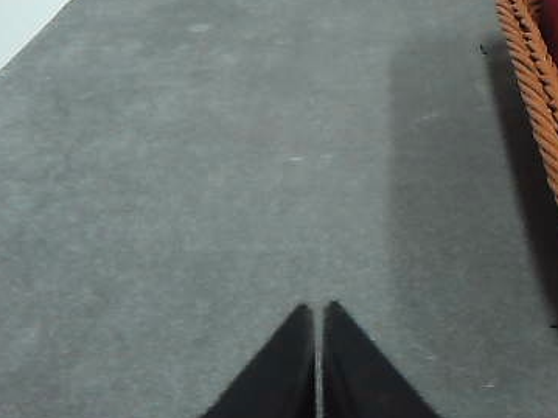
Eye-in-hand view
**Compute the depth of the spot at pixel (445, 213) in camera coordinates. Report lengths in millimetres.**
About 328 mm.

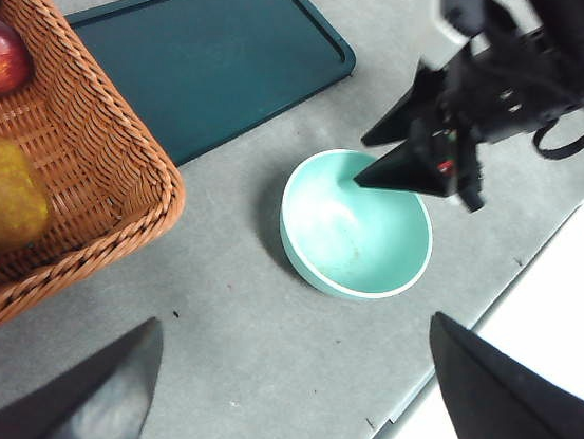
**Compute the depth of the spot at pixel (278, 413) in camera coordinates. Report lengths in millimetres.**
About 332 mm.

